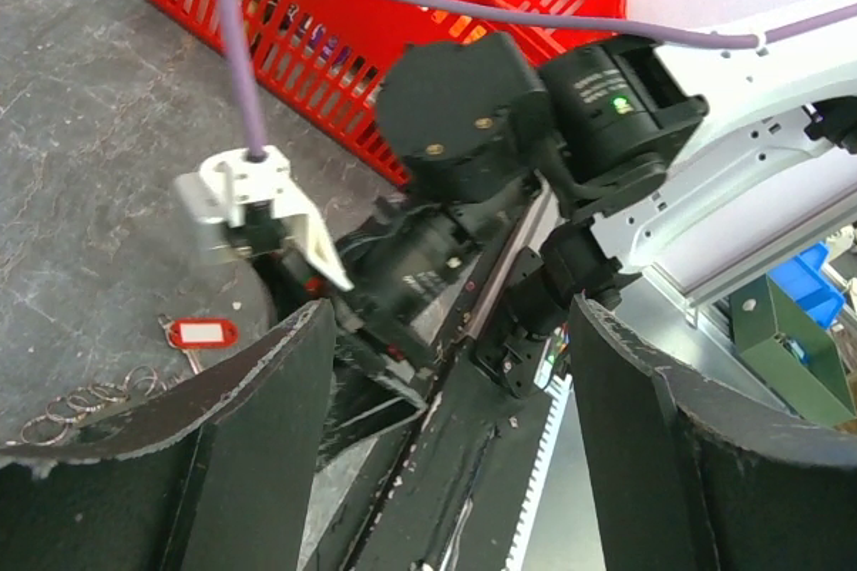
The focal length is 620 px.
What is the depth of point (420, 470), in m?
0.487
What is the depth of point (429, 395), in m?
0.543
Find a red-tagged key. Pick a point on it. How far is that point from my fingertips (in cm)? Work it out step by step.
Where the fingertips would meet: at (450, 308), depth ~ 14.9 cm
Red-tagged key: at (190, 332), depth ~ 43.4 cm
Ahead = object depth - fingertip depth = 43.4 - 14.9 = 28.5 cm
Right of the fingertips ~ -18.8 cm
Down from the fingertips ~ 5.4 cm
Distance = sqrt(ahead**2 + right**2 + down**2) = sqrt(28.5**2 + (-18.8)**2 + 5.4**2) = 34.6 cm
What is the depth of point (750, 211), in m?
0.834
